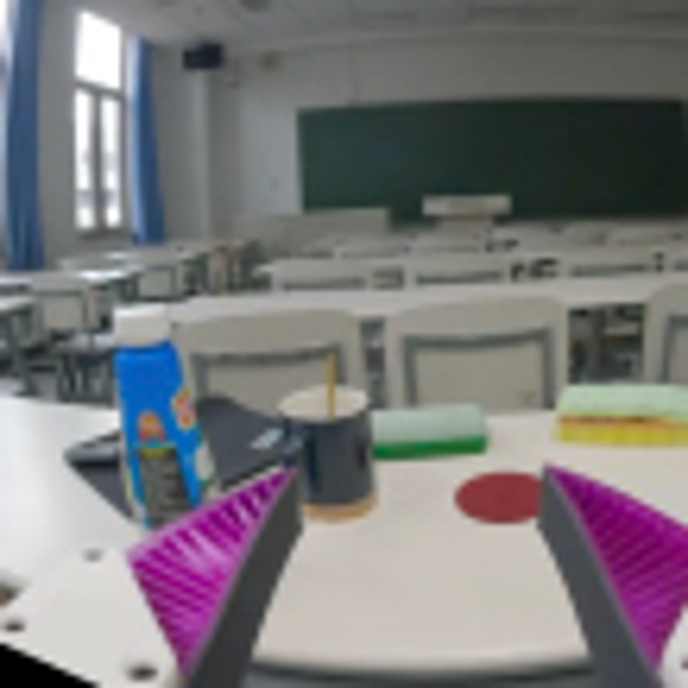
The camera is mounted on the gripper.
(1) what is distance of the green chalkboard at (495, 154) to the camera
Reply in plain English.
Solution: The range from the camera to the green chalkboard at (495, 154) is 194.1 inches.
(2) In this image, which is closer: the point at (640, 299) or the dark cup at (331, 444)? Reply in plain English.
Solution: Between the point at (640, 299) and the dark cup at (331, 444), the one closer to the camera is the dark cup at (331, 444).
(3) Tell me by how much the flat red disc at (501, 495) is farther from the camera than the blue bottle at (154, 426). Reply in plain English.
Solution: The distance from the camera to the flat red disc at (501, 495) exceeds that to the blue bottle at (154, 426) by 4.0 inches.
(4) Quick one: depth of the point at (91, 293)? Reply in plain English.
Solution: In this image, the depth of the point at (91, 293) is roughly 86.4 inches.
